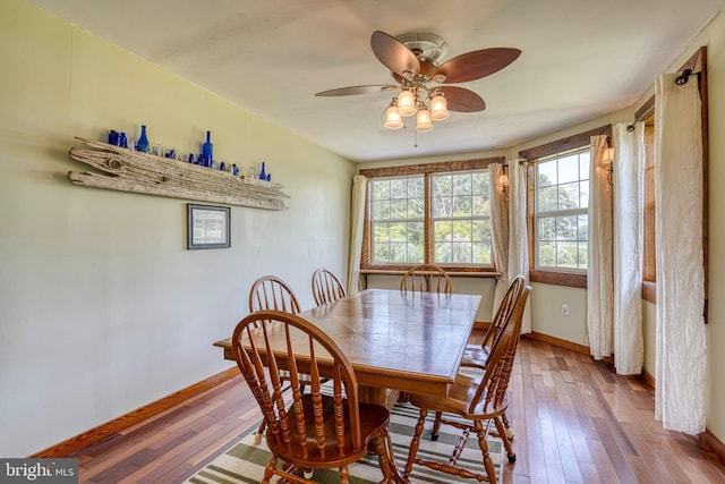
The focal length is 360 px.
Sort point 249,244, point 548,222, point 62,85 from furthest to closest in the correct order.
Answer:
point 548,222, point 249,244, point 62,85

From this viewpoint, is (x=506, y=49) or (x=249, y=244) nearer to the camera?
(x=506, y=49)

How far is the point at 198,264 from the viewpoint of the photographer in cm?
276

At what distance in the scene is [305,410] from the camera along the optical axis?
1552mm

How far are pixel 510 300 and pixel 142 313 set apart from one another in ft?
7.67

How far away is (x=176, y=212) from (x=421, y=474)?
7.36 ft

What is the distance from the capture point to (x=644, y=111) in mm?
2912

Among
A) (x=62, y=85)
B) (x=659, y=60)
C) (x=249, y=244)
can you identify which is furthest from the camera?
(x=249, y=244)

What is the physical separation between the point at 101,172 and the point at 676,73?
11.3 ft

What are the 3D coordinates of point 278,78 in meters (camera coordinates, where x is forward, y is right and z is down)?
(2.60, -0.60, -1.17)

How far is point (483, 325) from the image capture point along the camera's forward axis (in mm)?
4703

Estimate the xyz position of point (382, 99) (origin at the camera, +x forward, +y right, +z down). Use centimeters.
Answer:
(296, 16, -116)

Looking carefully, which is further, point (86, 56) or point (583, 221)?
point (583, 221)

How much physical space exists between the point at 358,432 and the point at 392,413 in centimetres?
136

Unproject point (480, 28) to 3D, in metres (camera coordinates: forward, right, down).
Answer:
(1.97, 0.64, -1.16)

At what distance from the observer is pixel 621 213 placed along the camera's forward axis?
309 centimetres

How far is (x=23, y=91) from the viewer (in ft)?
5.87

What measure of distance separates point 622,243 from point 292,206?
308 centimetres

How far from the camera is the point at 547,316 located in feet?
13.4

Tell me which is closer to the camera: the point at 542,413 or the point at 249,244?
the point at 542,413

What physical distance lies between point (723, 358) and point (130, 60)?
12.4ft

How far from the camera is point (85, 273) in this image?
204 centimetres

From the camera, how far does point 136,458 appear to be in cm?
193
